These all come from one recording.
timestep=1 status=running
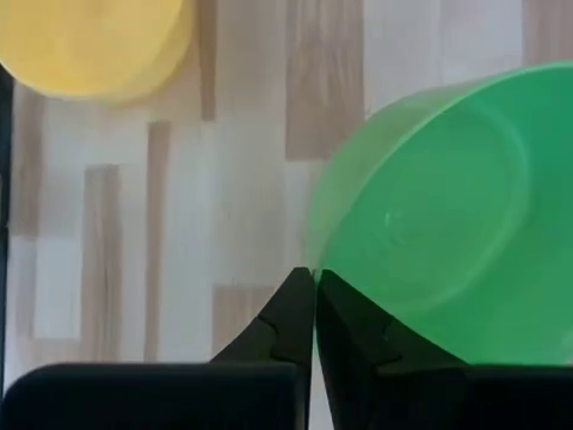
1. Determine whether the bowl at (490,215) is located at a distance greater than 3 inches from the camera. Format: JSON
{"estimate": true}
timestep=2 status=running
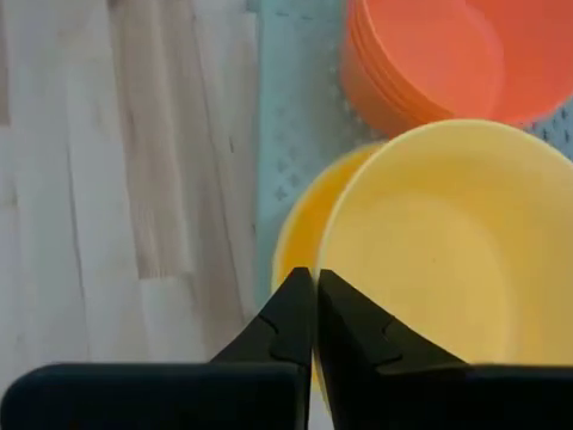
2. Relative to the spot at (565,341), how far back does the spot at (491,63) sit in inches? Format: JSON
{"estimate_in": 3.2}
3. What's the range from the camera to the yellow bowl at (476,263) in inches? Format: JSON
{"estimate_in": 6.0}
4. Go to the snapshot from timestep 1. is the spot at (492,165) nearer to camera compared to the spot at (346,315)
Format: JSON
{"estimate": false}
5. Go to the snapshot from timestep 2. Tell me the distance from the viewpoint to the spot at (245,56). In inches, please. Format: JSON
{"estimate_in": 14.9}
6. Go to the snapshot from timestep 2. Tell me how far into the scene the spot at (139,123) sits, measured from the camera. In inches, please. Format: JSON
{"estimate_in": 13.5}
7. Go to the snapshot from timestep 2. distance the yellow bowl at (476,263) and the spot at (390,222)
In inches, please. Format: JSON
{"estimate_in": 1.5}
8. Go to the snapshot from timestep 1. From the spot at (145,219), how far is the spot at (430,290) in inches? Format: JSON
{"estimate_in": 6.7}
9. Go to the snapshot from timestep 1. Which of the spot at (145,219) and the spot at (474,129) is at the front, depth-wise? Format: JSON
{"estimate": "spot at (474,129)"}
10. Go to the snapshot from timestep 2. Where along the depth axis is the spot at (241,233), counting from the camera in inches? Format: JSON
{"estimate_in": 13.4}
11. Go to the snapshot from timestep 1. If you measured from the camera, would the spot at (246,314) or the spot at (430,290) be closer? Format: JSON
{"estimate": "spot at (430,290)"}
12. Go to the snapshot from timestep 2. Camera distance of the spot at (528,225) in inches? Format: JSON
{"estimate_in": 5.8}
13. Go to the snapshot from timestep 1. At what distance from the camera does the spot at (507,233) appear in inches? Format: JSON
{"estimate_in": 6.1}
